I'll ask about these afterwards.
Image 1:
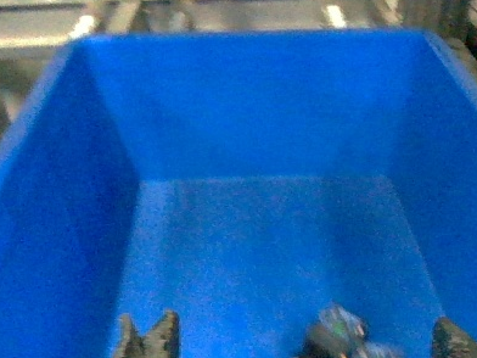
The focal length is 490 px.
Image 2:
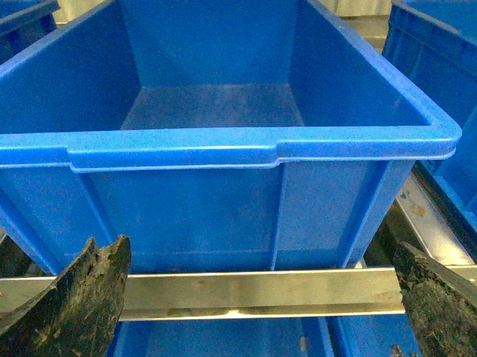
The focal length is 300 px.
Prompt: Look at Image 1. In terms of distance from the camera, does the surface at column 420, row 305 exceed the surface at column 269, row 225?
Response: no

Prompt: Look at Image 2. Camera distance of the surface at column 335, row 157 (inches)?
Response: 6.8 inches

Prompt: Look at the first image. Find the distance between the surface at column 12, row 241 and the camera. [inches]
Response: 12.2 inches

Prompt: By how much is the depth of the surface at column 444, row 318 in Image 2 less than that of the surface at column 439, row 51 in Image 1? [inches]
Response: 15.5 inches

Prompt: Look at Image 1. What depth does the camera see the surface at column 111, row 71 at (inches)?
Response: 20.6 inches

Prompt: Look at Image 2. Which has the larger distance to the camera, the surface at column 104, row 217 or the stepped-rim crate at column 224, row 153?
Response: the surface at column 104, row 217

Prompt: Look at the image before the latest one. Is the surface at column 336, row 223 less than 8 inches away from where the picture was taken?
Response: no

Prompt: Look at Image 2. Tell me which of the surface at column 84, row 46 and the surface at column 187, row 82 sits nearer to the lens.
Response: the surface at column 84, row 46

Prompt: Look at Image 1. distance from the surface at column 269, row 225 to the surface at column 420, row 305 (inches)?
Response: 6.9 inches

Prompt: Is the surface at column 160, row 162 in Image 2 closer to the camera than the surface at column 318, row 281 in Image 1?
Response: yes

